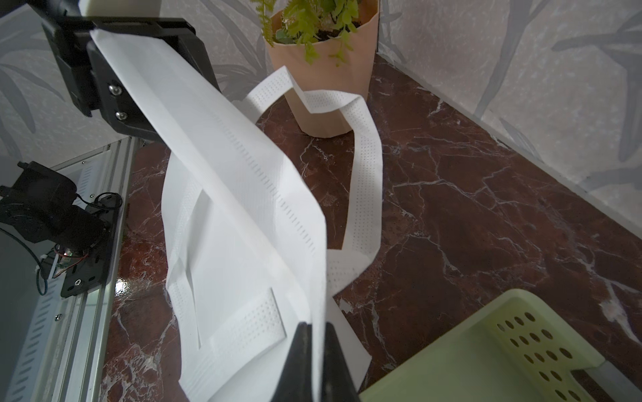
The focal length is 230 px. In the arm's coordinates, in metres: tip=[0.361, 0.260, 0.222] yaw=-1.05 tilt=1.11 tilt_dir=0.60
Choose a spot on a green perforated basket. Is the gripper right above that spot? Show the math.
Green perforated basket: at (509, 355)
Spot straight below the gripper: (315, 331)
Error right in the image ≈ 0.177 m
Error up in the image ≈ 0.007 m, ignoring height (the point only appears below the landing spot because of the viewpoint)
Image right, in the arm's axes = (cos(yaw), sin(yaw)) = (cos(-1.05), sin(-1.05)) = (0.498, -0.867)
Image up, in the arm's axes = (-sin(yaw), cos(yaw)) = (0.867, 0.498)
Move = error right × image right + error up × image up = 0.177 × (0.498, -0.867) + 0.007 × (0.867, 0.498) = (0.094, -0.150) m
Target = tip + move = (0.361, 0.260) + (0.094, -0.150) = (0.455, 0.110) m
Distance to move = √(0.094² + (-0.150)²) = 0.177 m
Lined up (within 0.02 m)? 0.177 ≥ 0.02, so no
